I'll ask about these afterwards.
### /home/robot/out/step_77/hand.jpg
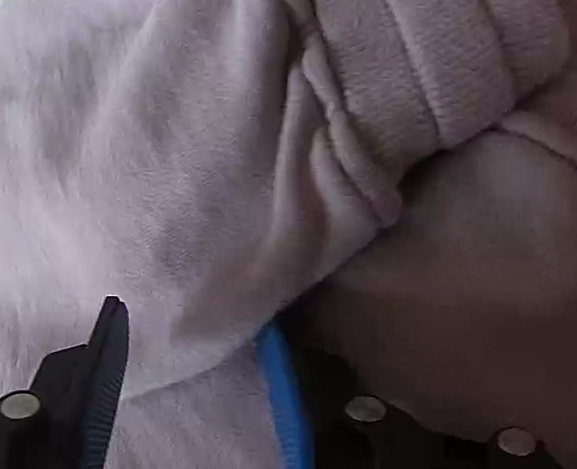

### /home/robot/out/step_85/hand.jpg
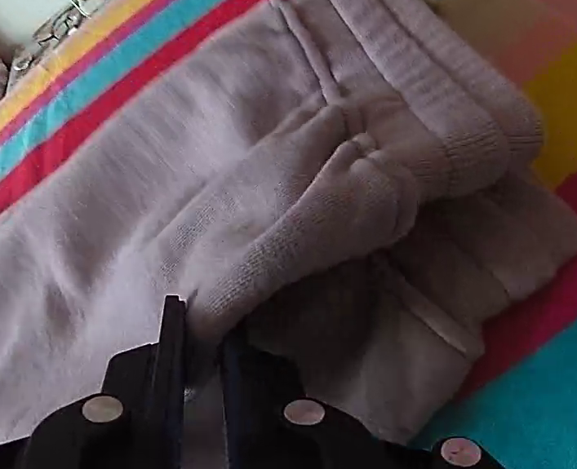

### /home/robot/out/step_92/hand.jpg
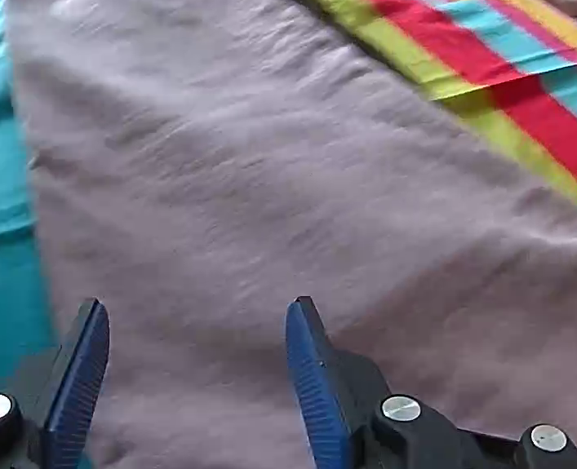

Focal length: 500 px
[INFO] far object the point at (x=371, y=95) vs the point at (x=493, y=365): the point at (x=371, y=95)
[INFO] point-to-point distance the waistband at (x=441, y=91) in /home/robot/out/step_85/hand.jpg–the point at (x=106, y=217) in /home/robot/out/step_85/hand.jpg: 17.2 cm
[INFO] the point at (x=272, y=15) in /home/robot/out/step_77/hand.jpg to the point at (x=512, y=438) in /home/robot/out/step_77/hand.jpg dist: 9.0 cm
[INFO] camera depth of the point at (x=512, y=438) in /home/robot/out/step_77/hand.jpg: 7.6 cm
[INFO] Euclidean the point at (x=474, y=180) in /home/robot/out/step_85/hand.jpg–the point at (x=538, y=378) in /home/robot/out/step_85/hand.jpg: 6.2 cm
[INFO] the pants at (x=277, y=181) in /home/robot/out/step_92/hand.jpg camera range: 22.9 cm
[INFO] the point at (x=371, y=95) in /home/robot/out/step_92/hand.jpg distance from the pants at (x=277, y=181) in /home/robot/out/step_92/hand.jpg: 8.6 cm
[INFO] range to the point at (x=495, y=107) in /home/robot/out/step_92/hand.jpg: 30.7 cm
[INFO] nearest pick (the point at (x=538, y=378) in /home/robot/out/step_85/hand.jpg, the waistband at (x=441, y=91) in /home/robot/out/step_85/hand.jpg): the point at (x=538, y=378) in /home/robot/out/step_85/hand.jpg
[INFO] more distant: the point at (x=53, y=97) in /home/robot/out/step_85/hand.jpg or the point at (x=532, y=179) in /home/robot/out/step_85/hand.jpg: the point at (x=53, y=97) in /home/robot/out/step_85/hand.jpg
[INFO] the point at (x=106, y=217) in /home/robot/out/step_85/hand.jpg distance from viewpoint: 24.6 cm
